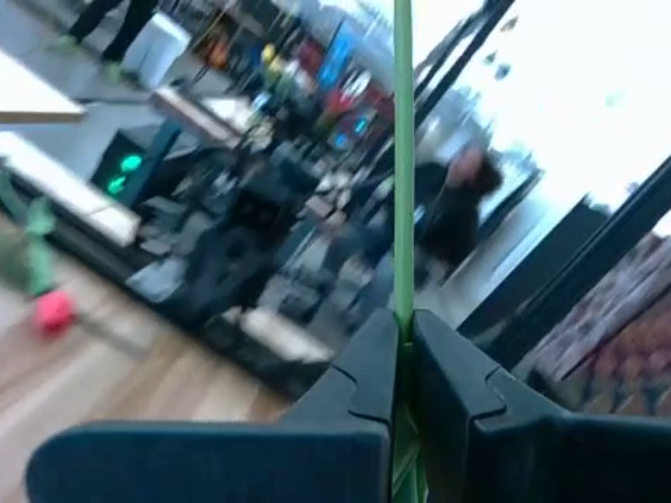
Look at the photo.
The 3D distance between the spot at pixel (137, 178) and the spot at pixel (646, 294) comes to 2653 mm.
The spot at pixel (224, 362) has a depth from the camera of 605 mm.
From where the picture was taken, the spot at pixel (158, 391) is about 501 mm away.
Relative to the spot at pixel (35, 401), the spot at pixel (137, 178) is further back by 1300 mm.
The distance between the lens and the spot at pixel (659, 401) is 2037 mm.
